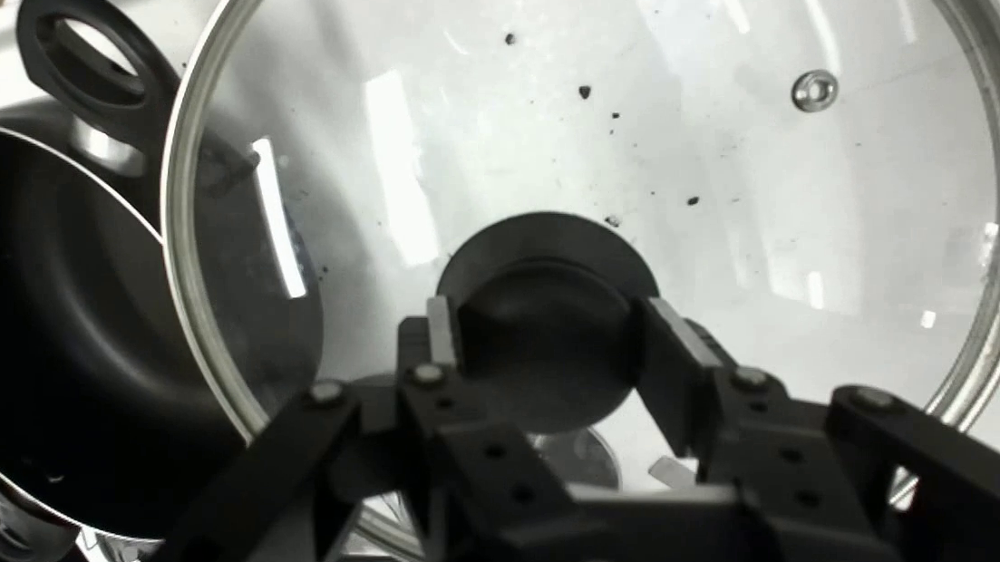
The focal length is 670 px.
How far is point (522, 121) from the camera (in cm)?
29.7
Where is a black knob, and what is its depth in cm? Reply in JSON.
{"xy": [551, 291], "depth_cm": 15.5}
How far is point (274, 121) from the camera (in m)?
0.354
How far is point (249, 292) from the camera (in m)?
0.266
